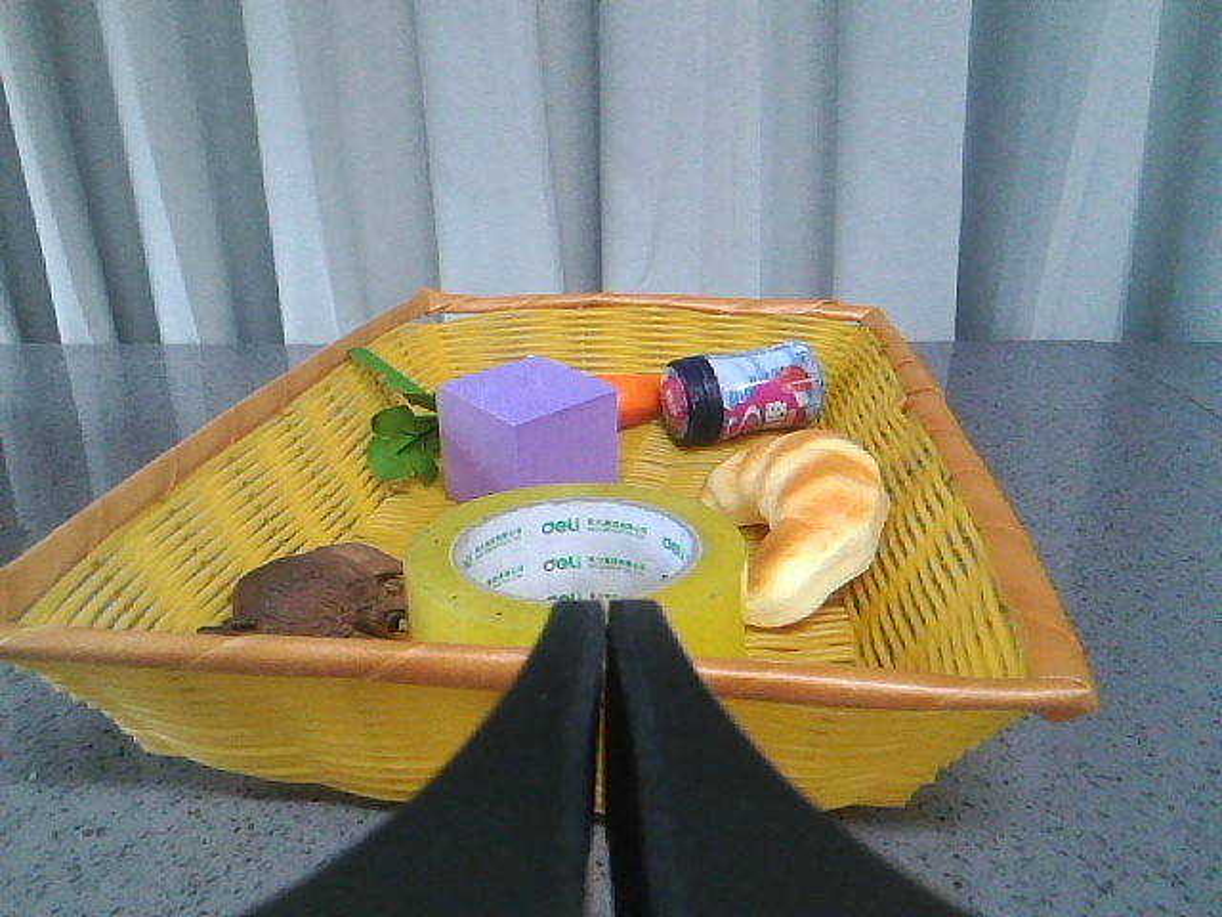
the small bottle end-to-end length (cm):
8.6
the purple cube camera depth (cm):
39.4
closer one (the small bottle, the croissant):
croissant
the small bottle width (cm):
4.0
